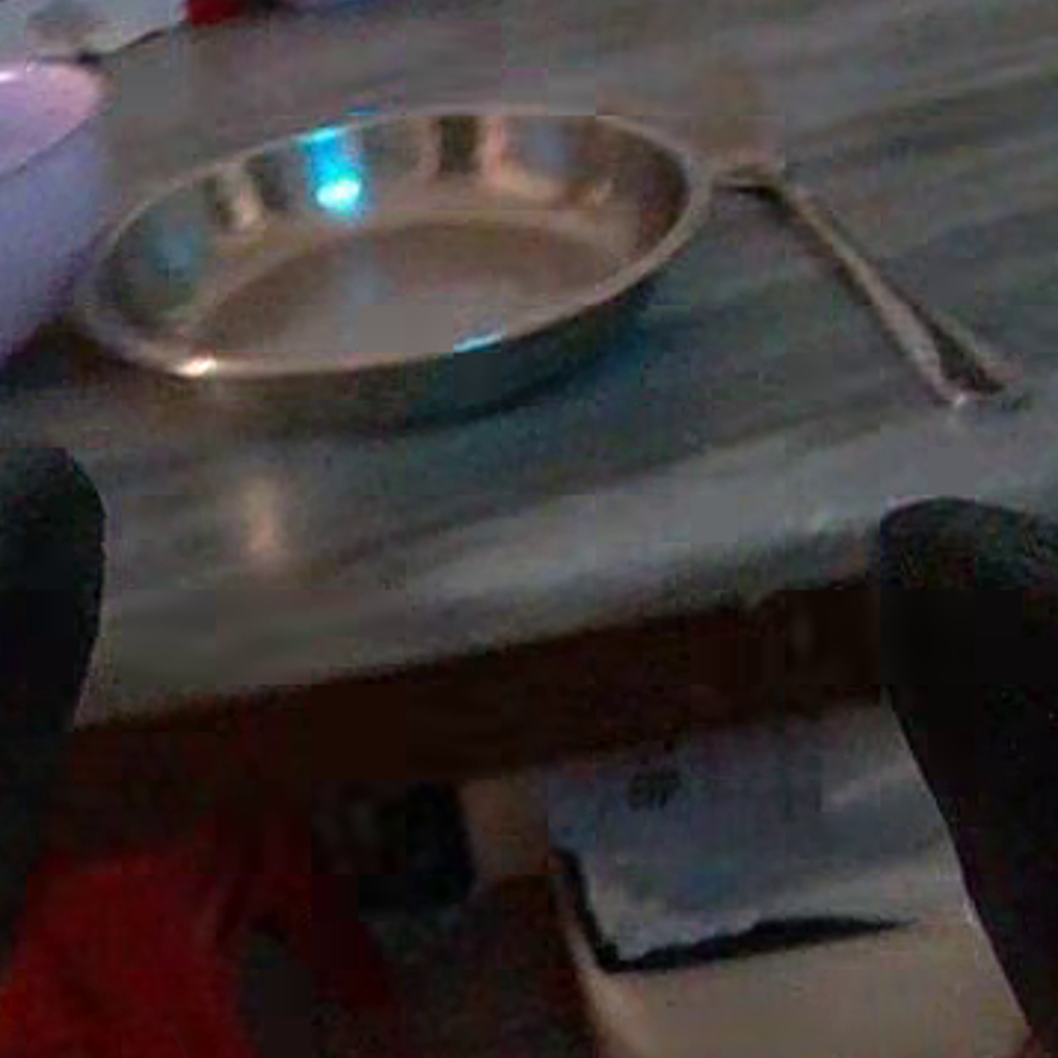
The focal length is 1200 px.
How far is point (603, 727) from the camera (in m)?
0.234
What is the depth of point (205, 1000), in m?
0.529
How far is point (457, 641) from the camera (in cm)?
22.2
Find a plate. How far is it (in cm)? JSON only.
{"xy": [392, 271], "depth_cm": 32.0}
